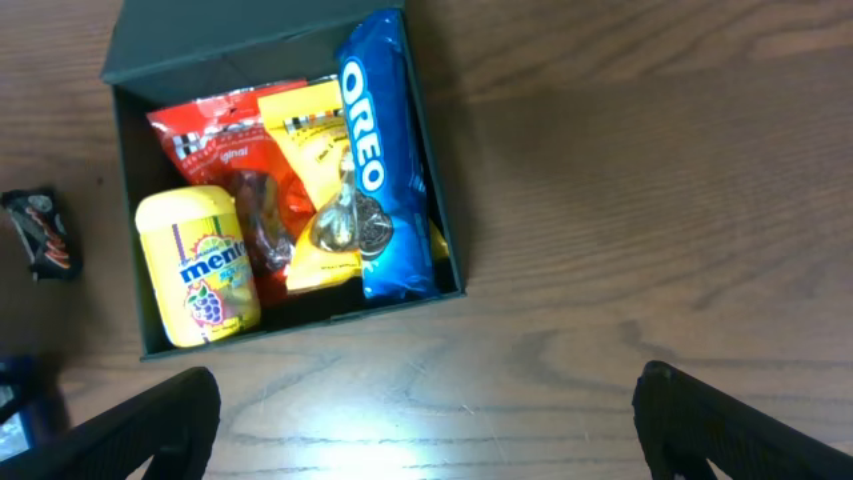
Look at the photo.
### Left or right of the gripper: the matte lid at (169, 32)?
Left.

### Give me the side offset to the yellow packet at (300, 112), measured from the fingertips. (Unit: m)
0.086 m left.

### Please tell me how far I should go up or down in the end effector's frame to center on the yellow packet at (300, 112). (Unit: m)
0.026 m up.

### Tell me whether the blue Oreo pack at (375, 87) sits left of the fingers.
Yes.

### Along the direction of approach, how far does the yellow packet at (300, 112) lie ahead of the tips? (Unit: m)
0.236 m.

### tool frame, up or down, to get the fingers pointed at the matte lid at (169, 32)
Up.

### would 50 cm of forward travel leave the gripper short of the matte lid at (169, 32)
No.

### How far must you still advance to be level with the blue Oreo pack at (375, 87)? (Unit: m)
0.196 m.

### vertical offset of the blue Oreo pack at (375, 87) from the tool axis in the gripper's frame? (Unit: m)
0.046 m up.

